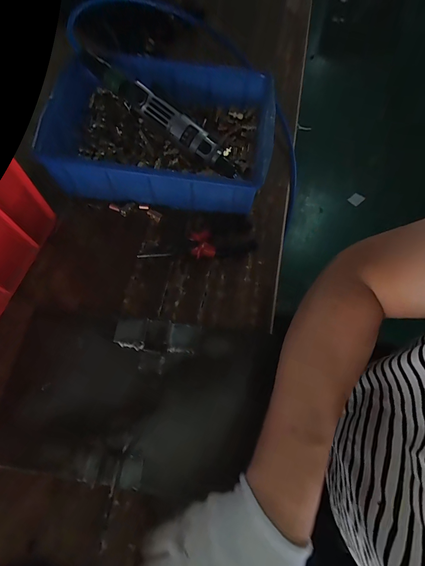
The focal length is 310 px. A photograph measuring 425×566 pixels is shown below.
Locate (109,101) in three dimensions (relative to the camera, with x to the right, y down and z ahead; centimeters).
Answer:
(-15.4, -27.0, 46.2)

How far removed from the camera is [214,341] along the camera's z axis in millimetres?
374

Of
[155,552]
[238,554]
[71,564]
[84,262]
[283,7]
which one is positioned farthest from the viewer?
[283,7]

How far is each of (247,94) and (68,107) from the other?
0.852 ft

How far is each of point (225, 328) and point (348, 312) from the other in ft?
0.493

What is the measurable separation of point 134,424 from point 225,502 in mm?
121

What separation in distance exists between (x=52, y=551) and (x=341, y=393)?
324mm

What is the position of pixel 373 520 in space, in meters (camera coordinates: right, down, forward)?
(0.145, 0.214, 0.281)

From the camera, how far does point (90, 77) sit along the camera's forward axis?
17.78 inches

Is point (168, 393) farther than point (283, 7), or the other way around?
point (283, 7)

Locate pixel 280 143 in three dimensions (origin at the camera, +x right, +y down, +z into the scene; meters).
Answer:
(0.105, -0.215, 0.481)

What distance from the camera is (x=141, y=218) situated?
44.3 cm

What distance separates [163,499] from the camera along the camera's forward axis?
312 millimetres

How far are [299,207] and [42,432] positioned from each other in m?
1.207

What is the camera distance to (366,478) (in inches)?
11.95

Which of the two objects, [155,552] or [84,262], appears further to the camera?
[84,262]

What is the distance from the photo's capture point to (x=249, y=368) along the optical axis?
0.361 meters

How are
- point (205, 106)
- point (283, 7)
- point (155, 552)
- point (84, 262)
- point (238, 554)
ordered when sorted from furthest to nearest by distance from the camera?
point (283, 7)
point (205, 106)
point (84, 262)
point (155, 552)
point (238, 554)

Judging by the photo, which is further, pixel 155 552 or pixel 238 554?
pixel 155 552

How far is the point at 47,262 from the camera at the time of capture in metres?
0.421

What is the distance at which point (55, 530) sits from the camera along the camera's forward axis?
0.317 metres

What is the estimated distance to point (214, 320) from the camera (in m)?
0.394

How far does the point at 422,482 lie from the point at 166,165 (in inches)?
17.52
